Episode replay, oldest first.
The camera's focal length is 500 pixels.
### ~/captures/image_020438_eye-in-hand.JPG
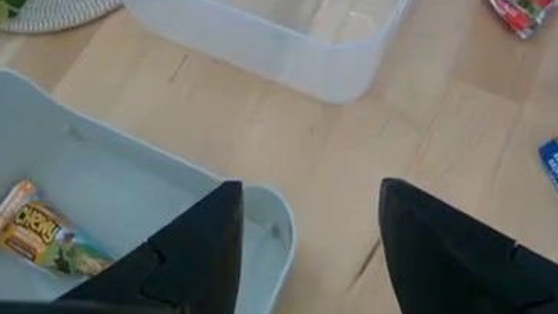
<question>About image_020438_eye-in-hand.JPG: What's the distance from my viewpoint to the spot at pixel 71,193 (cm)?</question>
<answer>around 30.9 cm</answer>
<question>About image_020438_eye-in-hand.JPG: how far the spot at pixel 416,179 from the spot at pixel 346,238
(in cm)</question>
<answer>around 5.4 cm</answer>
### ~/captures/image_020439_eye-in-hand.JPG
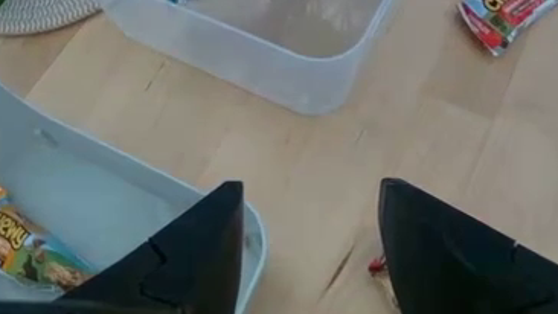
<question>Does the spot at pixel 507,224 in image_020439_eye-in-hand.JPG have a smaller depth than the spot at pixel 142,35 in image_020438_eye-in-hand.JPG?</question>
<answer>yes</answer>
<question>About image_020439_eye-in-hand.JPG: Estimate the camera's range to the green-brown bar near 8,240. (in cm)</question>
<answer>around 27.4 cm</answer>
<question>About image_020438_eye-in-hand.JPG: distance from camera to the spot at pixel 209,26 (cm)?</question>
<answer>around 28.5 cm</answer>
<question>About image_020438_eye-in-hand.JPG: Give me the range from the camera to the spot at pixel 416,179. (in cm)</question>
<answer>around 29.6 cm</answer>
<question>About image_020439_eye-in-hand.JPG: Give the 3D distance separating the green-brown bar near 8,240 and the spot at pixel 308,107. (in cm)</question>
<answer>around 19.1 cm</answer>
